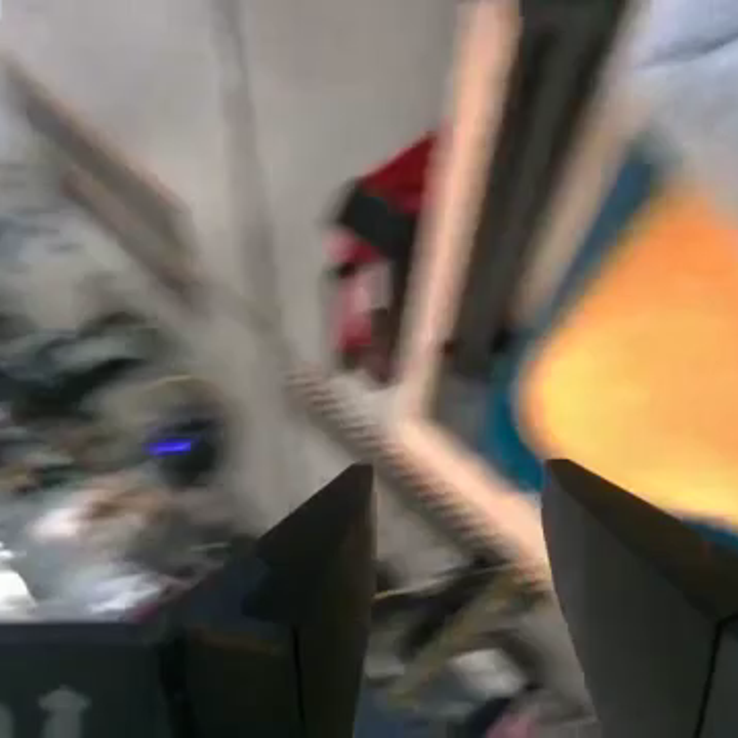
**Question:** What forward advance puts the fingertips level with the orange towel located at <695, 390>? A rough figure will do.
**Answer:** It's 0.03 metres.

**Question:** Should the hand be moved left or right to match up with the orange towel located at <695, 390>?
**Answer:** Right.

